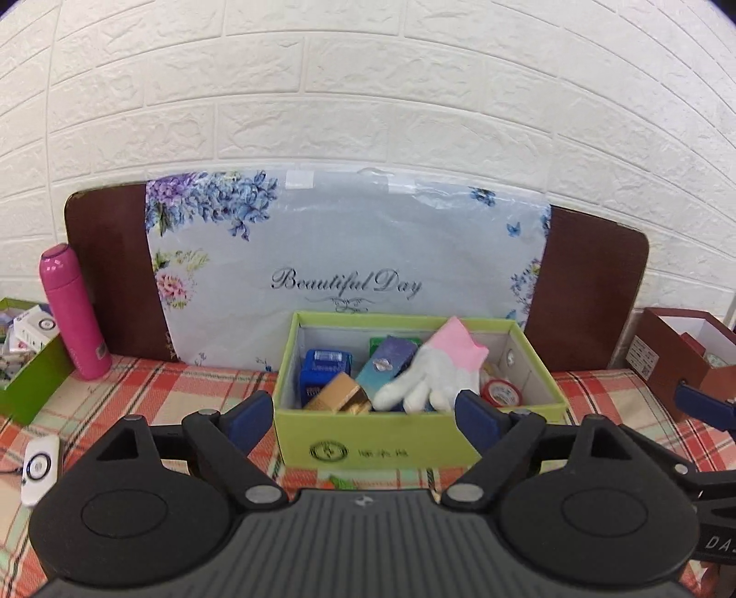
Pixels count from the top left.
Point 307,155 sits 34.3 centimetres from the camera.
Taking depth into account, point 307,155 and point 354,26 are 16.0 centimetres apart.
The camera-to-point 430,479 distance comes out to 30.9 centimetres.
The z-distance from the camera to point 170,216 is 34.0 centimetres.
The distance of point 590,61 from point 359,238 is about 39.2 centimetres.
